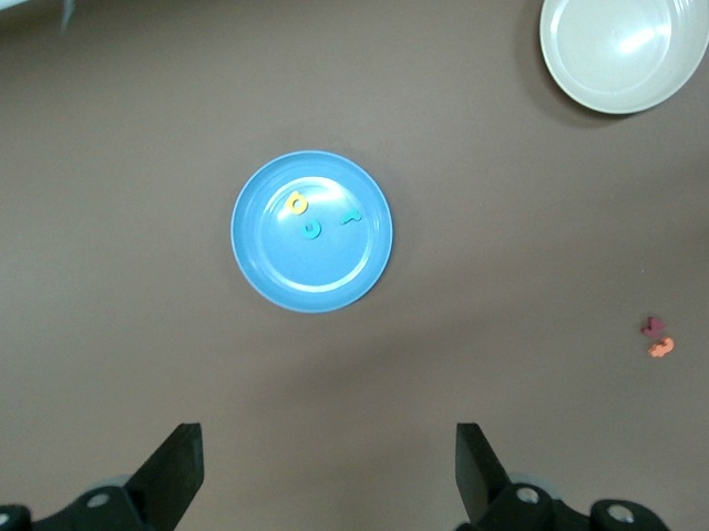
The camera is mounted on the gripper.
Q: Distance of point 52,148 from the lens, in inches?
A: approx. 21.0 in
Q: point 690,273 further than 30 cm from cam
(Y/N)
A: Y
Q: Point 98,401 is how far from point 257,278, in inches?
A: approx. 11.1 in
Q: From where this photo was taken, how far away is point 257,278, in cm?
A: approx. 53.9 cm
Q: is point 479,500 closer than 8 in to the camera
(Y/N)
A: Y
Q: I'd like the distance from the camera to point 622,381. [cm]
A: approx. 57.3 cm
